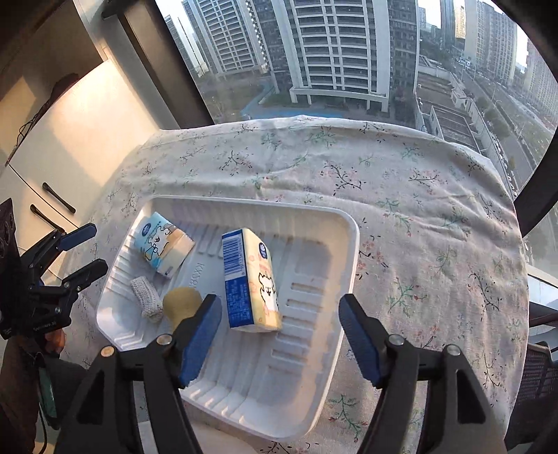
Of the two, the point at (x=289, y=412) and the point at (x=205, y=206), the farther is the point at (x=205, y=206).
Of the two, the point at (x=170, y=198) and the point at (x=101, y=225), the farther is the point at (x=101, y=225).
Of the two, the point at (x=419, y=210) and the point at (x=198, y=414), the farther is the point at (x=419, y=210).
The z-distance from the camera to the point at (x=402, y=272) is 17.3 centimetres.
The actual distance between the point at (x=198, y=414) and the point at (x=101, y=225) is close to 38.0 centimetres.
